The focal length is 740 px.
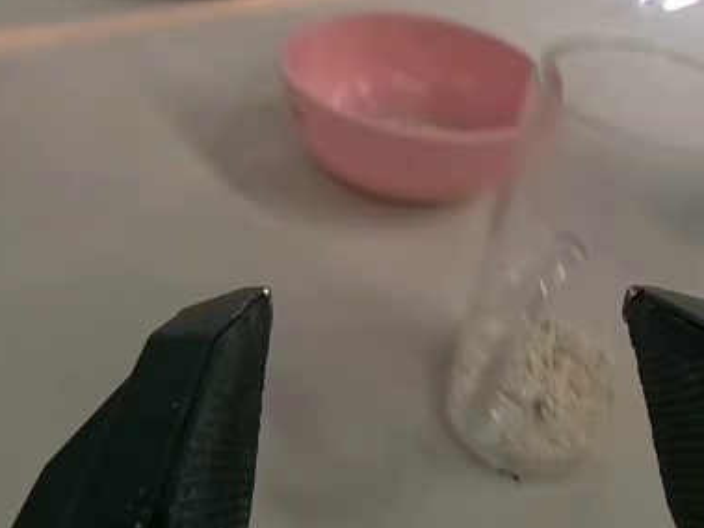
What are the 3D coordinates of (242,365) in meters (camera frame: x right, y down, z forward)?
(-0.012, 0.011, 0.084)

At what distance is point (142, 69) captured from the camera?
424 millimetres

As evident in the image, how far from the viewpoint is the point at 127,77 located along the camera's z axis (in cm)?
41.4

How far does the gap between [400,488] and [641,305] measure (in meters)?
0.144

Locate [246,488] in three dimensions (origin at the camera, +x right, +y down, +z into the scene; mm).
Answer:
(-12, 26, 85)

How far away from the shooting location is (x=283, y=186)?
348 millimetres

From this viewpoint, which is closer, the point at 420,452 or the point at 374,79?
the point at 420,452

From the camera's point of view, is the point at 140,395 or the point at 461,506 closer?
the point at 140,395

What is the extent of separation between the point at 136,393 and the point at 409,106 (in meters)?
0.341

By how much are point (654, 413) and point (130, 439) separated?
0.067m

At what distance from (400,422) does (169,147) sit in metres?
0.191

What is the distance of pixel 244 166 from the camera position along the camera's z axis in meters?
0.358

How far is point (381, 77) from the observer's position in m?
0.392

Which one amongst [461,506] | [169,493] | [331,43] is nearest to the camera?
[169,493]

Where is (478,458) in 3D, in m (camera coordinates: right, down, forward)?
(0.041, 0.063, 0.238)

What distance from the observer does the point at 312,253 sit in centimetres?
31.3

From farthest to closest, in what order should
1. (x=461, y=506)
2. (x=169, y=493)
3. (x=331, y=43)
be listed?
(x=331, y=43) > (x=461, y=506) > (x=169, y=493)

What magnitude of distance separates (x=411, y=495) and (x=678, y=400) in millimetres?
152

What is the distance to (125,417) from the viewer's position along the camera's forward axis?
0.067 m

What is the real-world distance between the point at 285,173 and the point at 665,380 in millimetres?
281

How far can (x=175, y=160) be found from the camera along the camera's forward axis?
355 millimetres

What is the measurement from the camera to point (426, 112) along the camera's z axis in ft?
1.284
